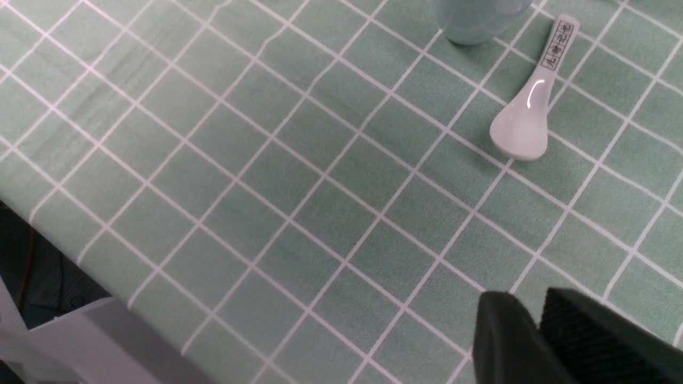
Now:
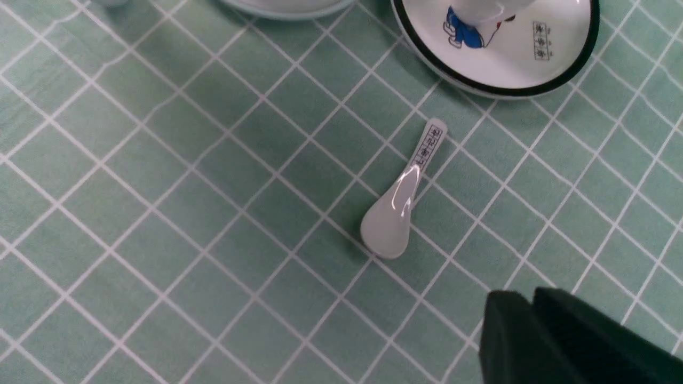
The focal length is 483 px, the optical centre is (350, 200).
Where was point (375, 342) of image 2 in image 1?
[519, 257]
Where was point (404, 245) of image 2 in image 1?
[544, 147]
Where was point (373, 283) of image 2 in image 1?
[509, 196]
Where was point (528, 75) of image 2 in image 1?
out of view
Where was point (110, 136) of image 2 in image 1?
[228, 72]
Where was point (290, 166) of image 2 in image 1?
[404, 82]
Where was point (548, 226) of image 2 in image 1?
out of view
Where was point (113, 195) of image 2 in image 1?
[235, 126]
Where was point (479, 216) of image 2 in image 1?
[630, 115]
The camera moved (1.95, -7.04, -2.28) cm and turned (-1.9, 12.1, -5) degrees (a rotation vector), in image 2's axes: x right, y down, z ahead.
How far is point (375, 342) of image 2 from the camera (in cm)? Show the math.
In image 1: (519, 257)
Lens distortion: small
Without the rotation = (519, 257) rotated by (1.9, -12.1, 5) degrees = (406, 248)
Shift in y = 248 - 342 = -94 px
Pixels from centre = 248 - 200 = 48 px
Depth = (focal length · move down - pixels from centre · move ahead) / shift = (483 · (-7.04) - 48 · (-2.28)) / (-94) = (-3400.32 - (-109.44)) / (-94) = -3290.88 / (-94) = 35.0 cm
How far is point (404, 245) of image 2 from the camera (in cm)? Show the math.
In image 1: (544, 147)
Lens distortion: small
Without the rotation = (544, 147) rotated by (1.9, -12.1, 5) degrees = (438, 146)
Shift in y = 146 - 245 = -99 px
Pixels from centre = 146 - 200 = -54 px
Depth = (focal length · move down - pixels from centre · move ahead) / shift = (483 · (-7.04) - (-54) · (-2.28)) / (-99) = (-3400.32 - 123.12) / (-99) = -3523.44 / (-99) = 35.6 cm
